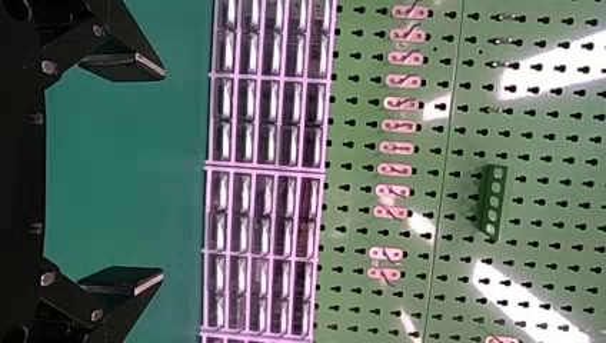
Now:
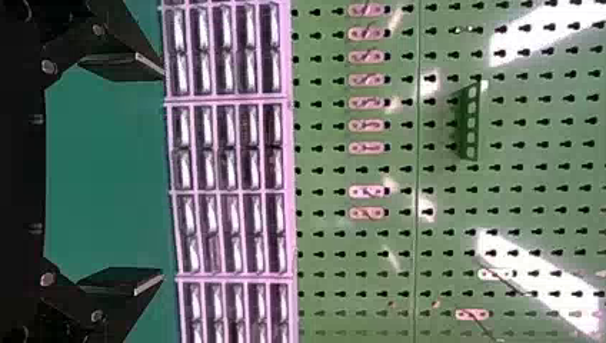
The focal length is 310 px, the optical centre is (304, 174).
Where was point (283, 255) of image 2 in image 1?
[307, 320]
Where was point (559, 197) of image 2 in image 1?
[570, 276]
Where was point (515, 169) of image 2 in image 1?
[530, 245]
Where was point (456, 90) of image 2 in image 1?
[481, 166]
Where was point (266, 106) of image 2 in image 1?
[304, 179]
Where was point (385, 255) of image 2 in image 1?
[397, 314]
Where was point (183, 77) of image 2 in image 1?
[226, 144]
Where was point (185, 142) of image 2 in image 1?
[222, 205]
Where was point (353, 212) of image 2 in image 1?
[371, 272]
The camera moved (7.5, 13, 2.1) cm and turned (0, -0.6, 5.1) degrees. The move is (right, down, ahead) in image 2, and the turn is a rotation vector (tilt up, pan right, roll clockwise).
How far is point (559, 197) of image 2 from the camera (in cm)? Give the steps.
Match in image 1: (570, 276)
Lens distortion: small
Corrected for the turn = (570, 276) rotated by (0, 0.6, -5.1) degrees = (584, 253)
Disparity in y = 253 - 197 = 56 px
Pixels from centre = 253 - 174 = 79 px
Depth = (focal length · move down - pixels from centre · move ahead) / disparity = (310 · 13 - 79 · 2.1) / 56 = (4030 - 165.9) / 56 = 3864.1 / 56 = 69.0 cm
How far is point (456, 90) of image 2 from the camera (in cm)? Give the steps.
Match in image 1: (481, 166)
Lens distortion: small
Corrected for the turn = (481, 166) rotated by (0, 0.6, -5.1) degrees = (484, 150)
Disparity in y = 150 - 90 = 60 px
Pixels from centre = 150 - 174 = -24 px
Depth = (focal length · move down - pixels from centre · move ahead) / disparity = (310 · 13 - (-24) · 2.1) / 60 = (4030 - (-50.4)) / 60 = 4080.4 / 60 = 68.0 cm
